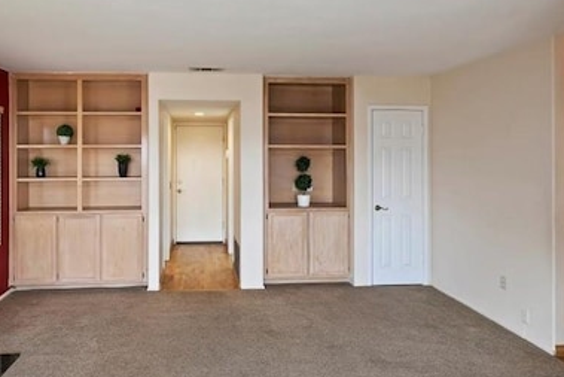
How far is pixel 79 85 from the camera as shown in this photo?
493 centimetres

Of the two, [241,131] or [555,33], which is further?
[241,131]

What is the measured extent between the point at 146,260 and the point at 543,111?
4087 millimetres

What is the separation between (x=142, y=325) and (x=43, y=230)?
181cm

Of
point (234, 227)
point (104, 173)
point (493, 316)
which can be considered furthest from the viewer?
point (234, 227)

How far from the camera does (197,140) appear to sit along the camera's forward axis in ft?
26.6

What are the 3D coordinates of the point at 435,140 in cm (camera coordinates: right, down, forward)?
(175, -57, 555)

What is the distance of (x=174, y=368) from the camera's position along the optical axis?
3.30 m

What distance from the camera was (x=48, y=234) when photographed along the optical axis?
195 inches

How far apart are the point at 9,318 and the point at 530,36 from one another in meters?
5.05

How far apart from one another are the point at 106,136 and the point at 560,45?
15.1 feet

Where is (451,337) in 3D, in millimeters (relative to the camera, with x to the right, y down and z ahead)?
(1384, 1224, 4114)

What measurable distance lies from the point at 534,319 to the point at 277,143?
10.4 ft

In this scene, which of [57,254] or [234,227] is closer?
[57,254]

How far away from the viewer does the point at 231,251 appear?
7054 mm

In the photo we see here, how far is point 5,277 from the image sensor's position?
4798 mm

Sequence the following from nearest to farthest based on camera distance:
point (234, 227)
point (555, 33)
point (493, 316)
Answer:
point (555, 33) < point (493, 316) < point (234, 227)

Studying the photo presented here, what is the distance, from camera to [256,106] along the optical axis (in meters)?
5.22

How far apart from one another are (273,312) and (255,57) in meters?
2.46

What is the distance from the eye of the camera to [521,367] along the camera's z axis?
142 inches

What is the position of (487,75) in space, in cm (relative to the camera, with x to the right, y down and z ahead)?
(192, -109, 454)

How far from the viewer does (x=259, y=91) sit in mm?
5221

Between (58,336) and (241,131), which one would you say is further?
(241,131)
